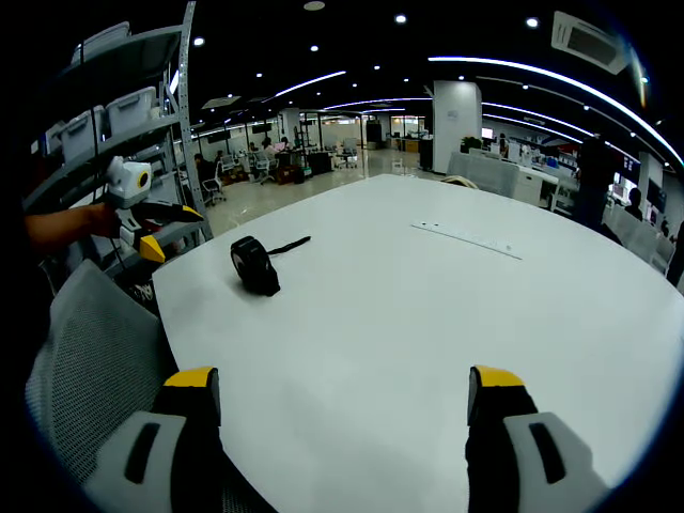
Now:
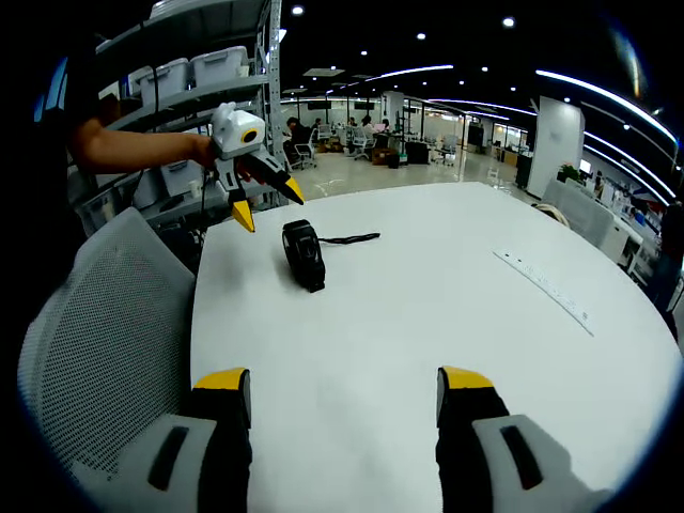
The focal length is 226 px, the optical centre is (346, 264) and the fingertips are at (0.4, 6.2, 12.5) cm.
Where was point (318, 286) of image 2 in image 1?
[275, 289]
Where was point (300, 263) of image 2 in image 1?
[253, 274]
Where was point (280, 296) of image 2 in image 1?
[242, 306]
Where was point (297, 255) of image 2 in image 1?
[248, 268]
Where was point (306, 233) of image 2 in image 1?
[253, 245]
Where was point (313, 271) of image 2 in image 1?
[267, 278]
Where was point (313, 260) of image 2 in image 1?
[264, 268]
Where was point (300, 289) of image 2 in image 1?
[259, 296]
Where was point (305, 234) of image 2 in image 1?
[253, 246]
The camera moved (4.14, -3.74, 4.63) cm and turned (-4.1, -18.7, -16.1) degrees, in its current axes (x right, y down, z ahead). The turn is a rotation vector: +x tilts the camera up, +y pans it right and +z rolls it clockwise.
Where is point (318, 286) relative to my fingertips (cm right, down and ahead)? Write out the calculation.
In image 1: (275, 289)
Lens distortion: too large to triangulate
Depth ~ 33.3 cm
Right of the camera = (x - centre x) * depth / focal length = (318 - 346) * 33.3 / 226 = -4.1 cm
Down from the camera = (y - centre y) * depth / focal length = (286 - 264) * 33.3 / 226 = 3.2 cm
From the fingertips = (right, down, depth) - fingertips = (-4.1, 3.2, 33.3) - (0.4, 6.2, 12.5) = (-4.5, -3.0, 20.8) cm
Is that point where the fingertips would close? no
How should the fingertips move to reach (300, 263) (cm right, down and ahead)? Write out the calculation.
In image 1: (253, 274)
Lens distortion: too large to triangulate
Depth ~ 32.1 cm
Right of the camera = (x - centre x) * depth / focal length = (300 - 346) * 32.1 / 226 = -6.5 cm
Down from the camera = (y - centre y) * depth / focal length = (263 - 264) * 32.1 / 226 = -0.1 cm
From the fingertips = (right, down, depth) - fingertips = (-6.5, -0.1, 32.1) - (0.4, 6.2, 12.5) = (-6.9, -6.3, 19.6) cm
Is that point where the fingertips would close? no
